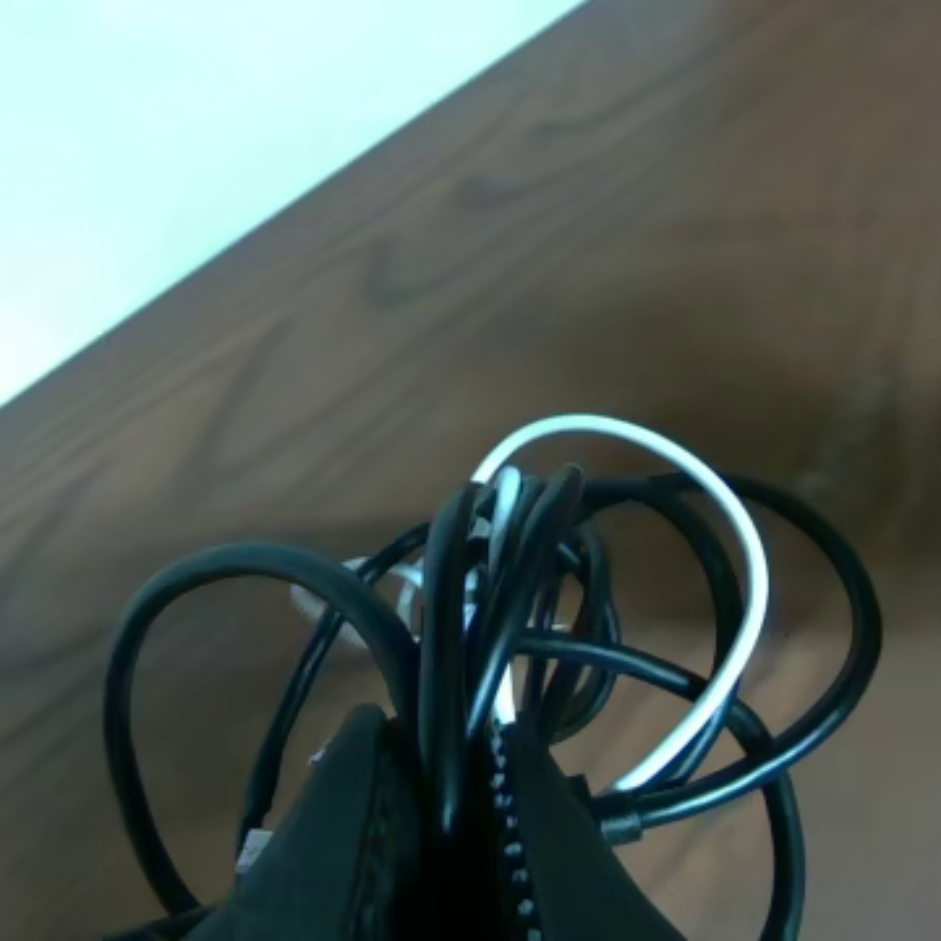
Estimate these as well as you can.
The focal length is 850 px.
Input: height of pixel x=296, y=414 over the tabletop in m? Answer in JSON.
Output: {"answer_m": 0.000}
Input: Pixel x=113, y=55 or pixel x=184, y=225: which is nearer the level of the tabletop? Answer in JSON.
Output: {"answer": "pixel x=184, y=225"}
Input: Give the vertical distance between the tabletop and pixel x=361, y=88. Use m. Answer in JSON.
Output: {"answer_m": 0.037}
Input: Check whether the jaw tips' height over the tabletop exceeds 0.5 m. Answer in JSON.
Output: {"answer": false}
